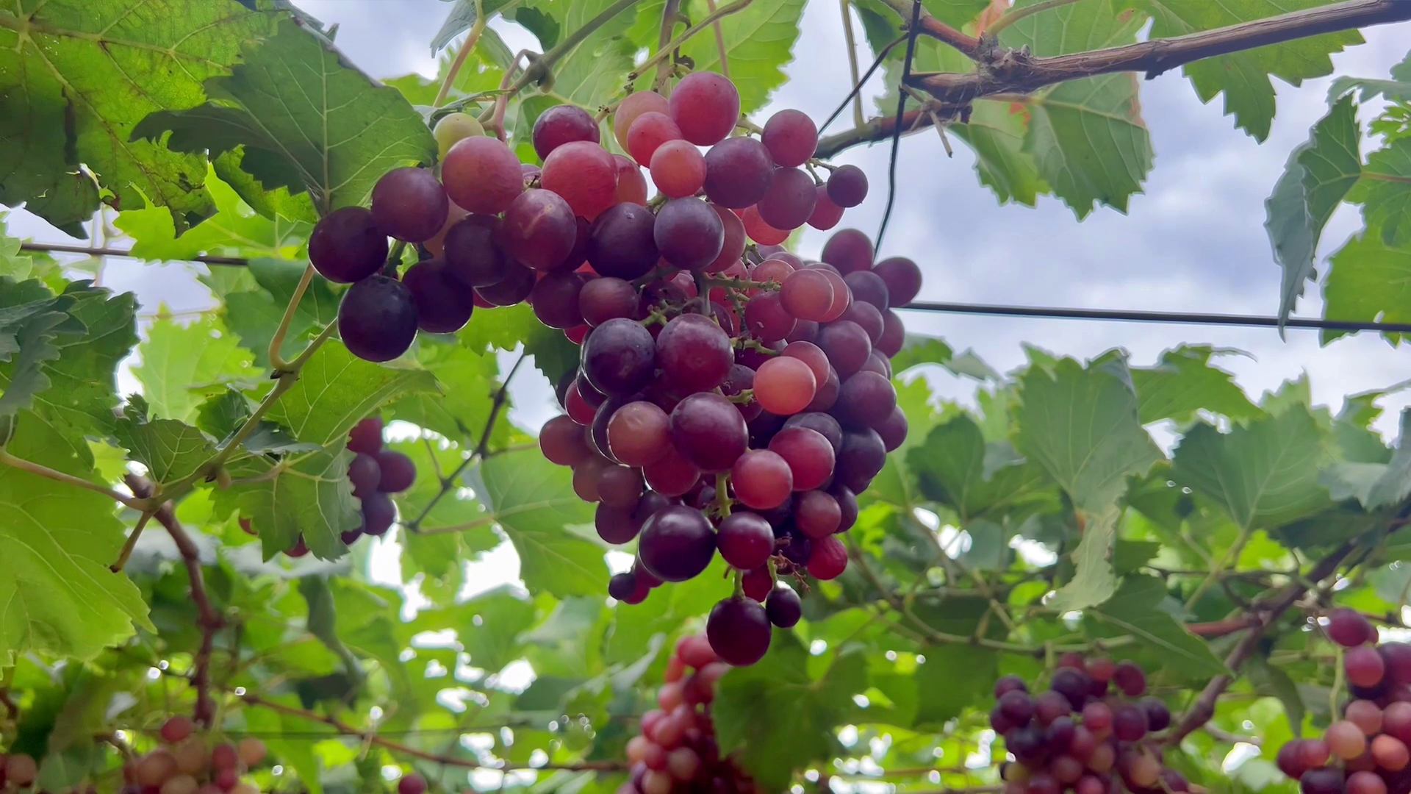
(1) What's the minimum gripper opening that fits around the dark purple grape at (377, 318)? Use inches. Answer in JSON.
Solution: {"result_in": 0.8}
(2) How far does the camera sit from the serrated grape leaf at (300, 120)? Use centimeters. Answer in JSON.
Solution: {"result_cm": 37.1}
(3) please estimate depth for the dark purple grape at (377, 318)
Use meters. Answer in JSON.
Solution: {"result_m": 0.362}
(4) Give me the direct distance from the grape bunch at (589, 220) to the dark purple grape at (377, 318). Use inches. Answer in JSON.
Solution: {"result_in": 2.6}
